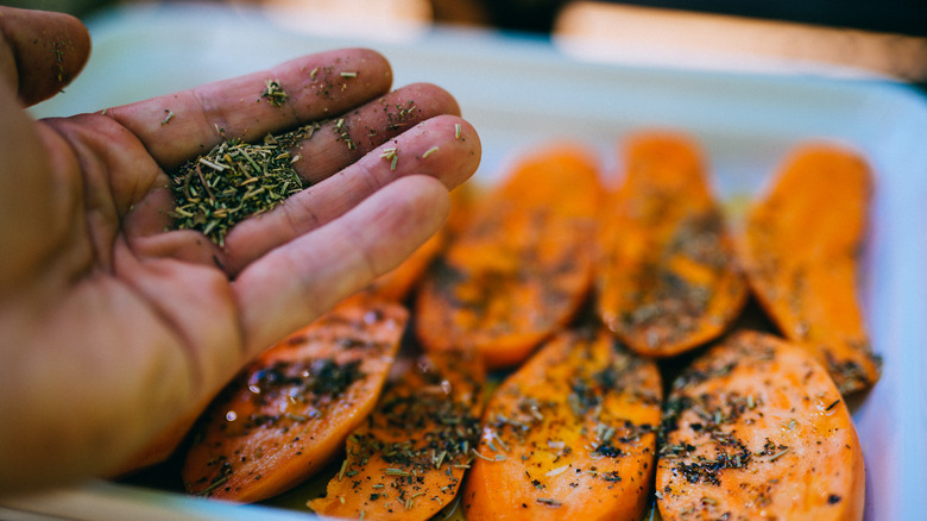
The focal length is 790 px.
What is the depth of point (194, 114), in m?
0.26
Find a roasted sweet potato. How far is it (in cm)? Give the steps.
Pixel: (815, 257)
Edges: (801, 148), (844, 393)
Apparent span = sqrt((844 - 801)^2 + (393 - 148)^2) = 249 px
Real span ≈ 10.5 cm
Depth = focal length * real span / apparent span = 790 * 10.5 / 249 = 33.3 cm
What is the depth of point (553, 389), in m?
0.29
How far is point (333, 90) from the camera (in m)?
0.27
